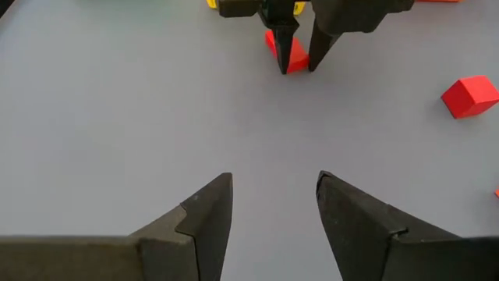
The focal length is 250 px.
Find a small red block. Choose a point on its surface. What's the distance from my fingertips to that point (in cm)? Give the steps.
Where the fingertips would meet: at (274, 187), depth ≈ 11.0 cm
Small red block: at (472, 96), depth ≈ 24.1 cm
Ahead = object depth - fingertip depth = 24.1 - 11.0 = 13.1 cm
Right of the fingertips ≈ 20.3 cm
Down from the fingertips ≈ -6.4 cm
Straight-line distance = √(ahead² + right² + down²) = √(13.1² + 20.3² + (-6.4)²) = 25.0 cm
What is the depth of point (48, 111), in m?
0.278
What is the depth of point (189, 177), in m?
0.240
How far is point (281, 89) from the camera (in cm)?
28.5
